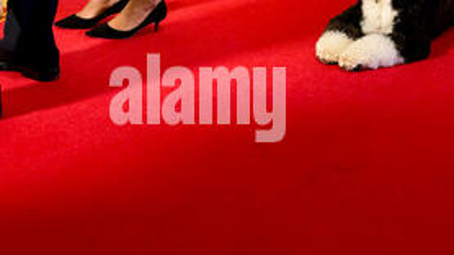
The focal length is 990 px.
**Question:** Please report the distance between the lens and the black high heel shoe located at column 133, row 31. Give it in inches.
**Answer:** Around 118.2 inches.

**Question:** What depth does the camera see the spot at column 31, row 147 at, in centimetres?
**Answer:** Around 240.0 centimetres.

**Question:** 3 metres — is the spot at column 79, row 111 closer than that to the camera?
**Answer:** Yes.

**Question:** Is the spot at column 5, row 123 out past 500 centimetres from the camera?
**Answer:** No.

